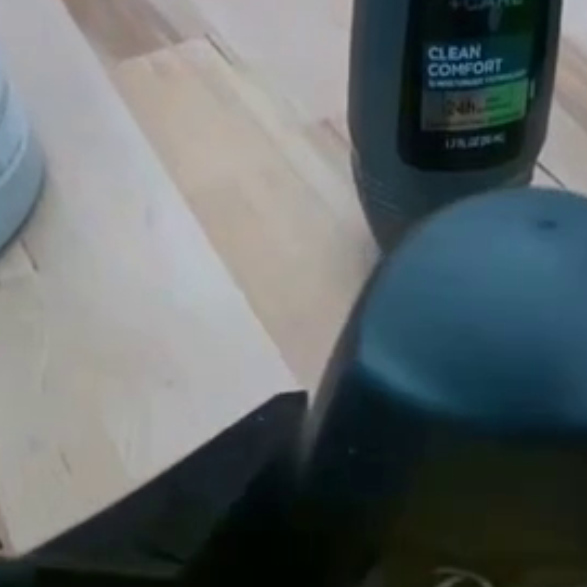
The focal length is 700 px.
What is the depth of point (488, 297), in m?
0.067
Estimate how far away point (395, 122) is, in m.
0.148
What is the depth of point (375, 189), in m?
0.165
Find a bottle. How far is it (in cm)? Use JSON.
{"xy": [458, 22], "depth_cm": 13.3}
